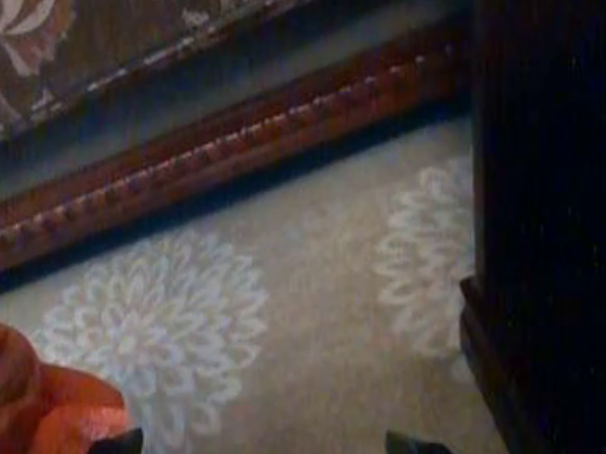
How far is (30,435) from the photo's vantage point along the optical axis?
301 millimetres

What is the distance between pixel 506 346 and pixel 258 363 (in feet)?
1.00

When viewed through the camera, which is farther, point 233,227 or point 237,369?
point 233,227

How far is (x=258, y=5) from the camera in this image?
2.196ft

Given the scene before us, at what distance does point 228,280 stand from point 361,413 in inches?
11.85

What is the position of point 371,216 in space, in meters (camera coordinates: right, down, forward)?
(0.103, -0.012, 0.823)

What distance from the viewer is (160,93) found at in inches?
30.66

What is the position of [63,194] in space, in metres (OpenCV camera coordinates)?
(-0.397, -0.042, 0.808)

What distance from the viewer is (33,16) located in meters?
0.63

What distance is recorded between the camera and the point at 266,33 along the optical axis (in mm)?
770

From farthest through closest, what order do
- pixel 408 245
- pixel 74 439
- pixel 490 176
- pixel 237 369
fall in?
1. pixel 408 245
2. pixel 237 369
3. pixel 490 176
4. pixel 74 439

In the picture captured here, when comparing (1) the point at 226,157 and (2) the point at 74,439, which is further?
(1) the point at 226,157

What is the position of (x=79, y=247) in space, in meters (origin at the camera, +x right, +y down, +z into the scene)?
(-0.446, 0.029, 0.972)

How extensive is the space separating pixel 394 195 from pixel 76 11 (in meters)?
0.51

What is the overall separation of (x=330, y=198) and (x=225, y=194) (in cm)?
21.5

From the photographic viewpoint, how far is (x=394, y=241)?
77.2cm

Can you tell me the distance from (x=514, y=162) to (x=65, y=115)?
0.63 m

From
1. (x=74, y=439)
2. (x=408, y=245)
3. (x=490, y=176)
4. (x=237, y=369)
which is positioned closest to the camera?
(x=74, y=439)

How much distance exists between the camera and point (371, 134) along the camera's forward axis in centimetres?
98.3

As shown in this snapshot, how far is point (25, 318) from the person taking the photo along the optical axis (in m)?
0.86

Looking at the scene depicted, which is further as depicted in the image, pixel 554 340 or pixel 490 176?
pixel 490 176

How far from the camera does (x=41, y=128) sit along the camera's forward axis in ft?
2.49

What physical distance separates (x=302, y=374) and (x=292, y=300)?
11.1cm
